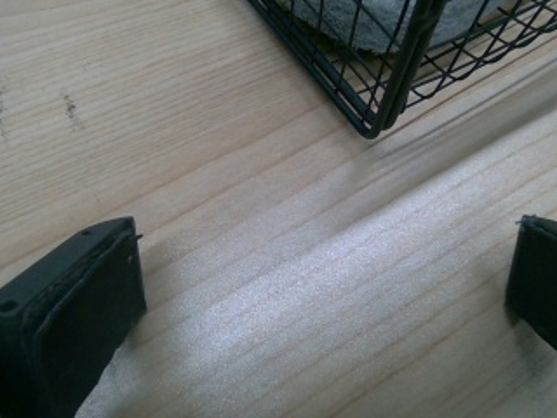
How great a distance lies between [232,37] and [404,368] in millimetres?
120

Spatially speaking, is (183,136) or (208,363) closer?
(208,363)

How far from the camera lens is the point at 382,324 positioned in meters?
0.10

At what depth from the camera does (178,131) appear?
12.1 cm

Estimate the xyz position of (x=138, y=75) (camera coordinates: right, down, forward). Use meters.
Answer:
(-0.048, -0.046, 0.130)

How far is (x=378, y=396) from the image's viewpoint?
0.09m

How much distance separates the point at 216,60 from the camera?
0.434 feet

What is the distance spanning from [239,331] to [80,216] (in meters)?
0.06

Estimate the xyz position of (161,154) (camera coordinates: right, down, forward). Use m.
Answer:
(-0.036, -0.017, 0.117)

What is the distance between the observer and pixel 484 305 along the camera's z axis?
9.7cm

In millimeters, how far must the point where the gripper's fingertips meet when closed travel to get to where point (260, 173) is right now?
25

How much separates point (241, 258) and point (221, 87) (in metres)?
0.06

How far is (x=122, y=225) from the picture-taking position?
0.08 m

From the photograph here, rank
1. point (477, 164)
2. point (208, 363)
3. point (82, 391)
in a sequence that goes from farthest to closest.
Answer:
point (477, 164) > point (208, 363) > point (82, 391)

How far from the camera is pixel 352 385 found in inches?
3.56

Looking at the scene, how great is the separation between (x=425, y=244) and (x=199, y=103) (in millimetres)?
83

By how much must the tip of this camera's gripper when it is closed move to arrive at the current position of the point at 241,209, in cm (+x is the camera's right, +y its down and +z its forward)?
(-2.2, -0.7, -0.4)

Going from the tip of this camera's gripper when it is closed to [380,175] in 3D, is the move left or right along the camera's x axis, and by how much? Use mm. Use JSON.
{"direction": "right", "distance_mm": 19}

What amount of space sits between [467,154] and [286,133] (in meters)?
0.06

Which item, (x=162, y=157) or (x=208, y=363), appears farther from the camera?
(x=162, y=157)

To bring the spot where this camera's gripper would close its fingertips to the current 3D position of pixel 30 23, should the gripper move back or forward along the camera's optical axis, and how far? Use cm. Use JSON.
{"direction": "forward", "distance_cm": 2.8}

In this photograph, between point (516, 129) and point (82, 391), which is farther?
point (516, 129)

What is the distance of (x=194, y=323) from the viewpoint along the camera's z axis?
3.82 inches

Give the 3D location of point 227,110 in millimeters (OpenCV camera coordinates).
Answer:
(-17, -32, 123)

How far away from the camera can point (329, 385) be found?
91 millimetres

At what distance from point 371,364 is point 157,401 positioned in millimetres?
52

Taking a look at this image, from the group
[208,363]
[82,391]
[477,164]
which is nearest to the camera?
[82,391]
